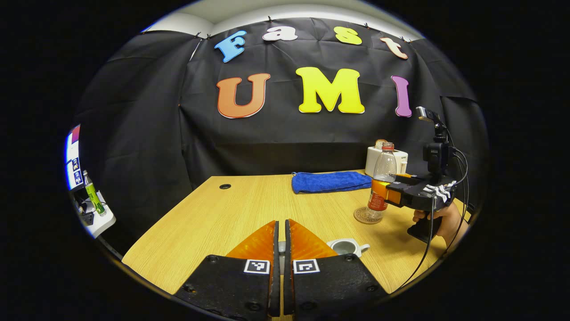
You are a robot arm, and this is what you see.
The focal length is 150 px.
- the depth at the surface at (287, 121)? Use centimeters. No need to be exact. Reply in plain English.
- That's 66 centimeters.
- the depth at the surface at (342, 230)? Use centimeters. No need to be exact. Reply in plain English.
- That's 30 centimeters.
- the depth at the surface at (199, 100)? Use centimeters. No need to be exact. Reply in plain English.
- That's 63 centimeters.
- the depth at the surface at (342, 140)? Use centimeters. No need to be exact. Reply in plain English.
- That's 65 centimeters.
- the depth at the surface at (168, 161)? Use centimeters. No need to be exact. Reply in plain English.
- That's 57 centimeters.
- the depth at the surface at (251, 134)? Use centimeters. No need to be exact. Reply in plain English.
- That's 67 centimeters.
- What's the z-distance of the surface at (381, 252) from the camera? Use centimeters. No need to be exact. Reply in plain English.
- The camera is 19 centimeters from the surface at (381, 252).
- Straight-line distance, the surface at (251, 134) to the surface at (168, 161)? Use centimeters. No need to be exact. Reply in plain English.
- Around 49 centimeters, point to point.
